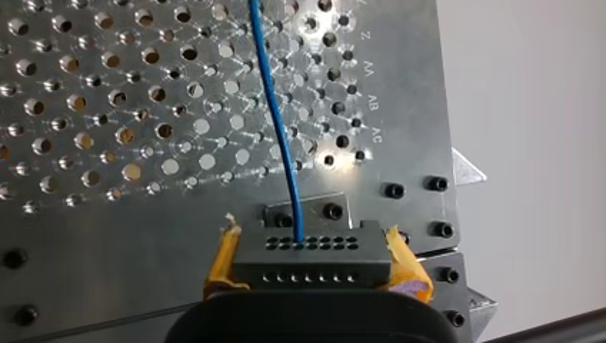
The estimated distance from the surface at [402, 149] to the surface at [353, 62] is 2.4 in.
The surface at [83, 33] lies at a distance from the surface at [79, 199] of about 3.4 in.
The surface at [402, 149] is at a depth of 10.6 in.
